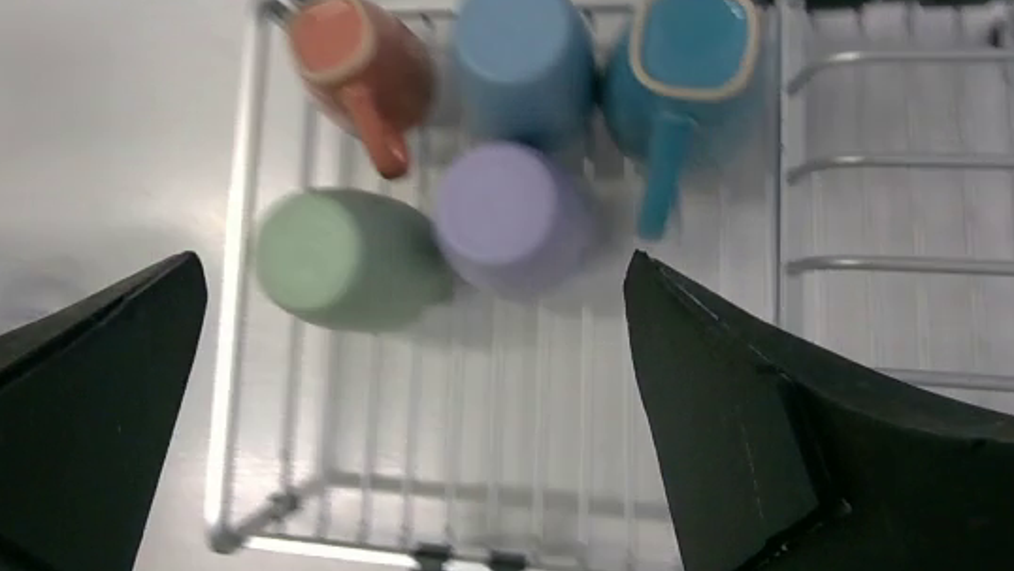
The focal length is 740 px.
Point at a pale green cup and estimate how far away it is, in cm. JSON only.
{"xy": [349, 261], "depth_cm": 31.7}
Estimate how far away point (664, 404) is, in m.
0.125
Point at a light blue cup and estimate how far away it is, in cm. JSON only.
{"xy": [679, 93], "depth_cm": 30.3}
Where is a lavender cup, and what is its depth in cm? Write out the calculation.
Position in the image: (511, 215)
Edge pixels: (459, 272), (560, 171)
Apparent size = √((560 - 459)² + (272 - 171)²) = 143 px
True size ≈ 6.2 cm
Depth = focal length × true size / apparent size = 740 × 6.2 / 143 = 32.1 cm
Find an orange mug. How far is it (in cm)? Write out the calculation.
Position in the image: (366, 68)
Edge pixels: (327, 112), (413, 36)
Apparent size = √((413 - 327)² + (112 - 36)²) = 115 px
True size ≈ 6.0 cm
Depth = focal length × true size / apparent size = 740 × 6.0 / 115 = 38.6 cm
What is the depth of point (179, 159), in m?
0.513
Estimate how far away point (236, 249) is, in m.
0.392
